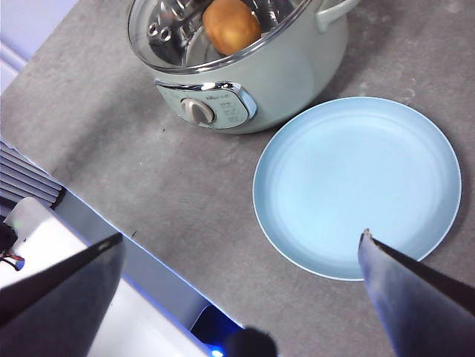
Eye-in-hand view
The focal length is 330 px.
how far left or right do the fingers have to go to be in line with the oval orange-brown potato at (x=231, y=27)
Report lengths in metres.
0.012 to the left
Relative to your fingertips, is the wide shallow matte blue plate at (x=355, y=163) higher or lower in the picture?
Higher
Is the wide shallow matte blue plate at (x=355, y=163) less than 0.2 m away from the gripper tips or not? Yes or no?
No
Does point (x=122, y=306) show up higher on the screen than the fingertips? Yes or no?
No
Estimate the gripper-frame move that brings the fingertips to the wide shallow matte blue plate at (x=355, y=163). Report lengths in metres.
0.123 to the right, 0.046 down, 0.231 forward
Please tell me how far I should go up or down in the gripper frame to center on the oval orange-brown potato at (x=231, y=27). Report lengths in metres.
0.093 up
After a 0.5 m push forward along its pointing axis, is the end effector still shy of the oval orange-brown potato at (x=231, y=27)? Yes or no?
No
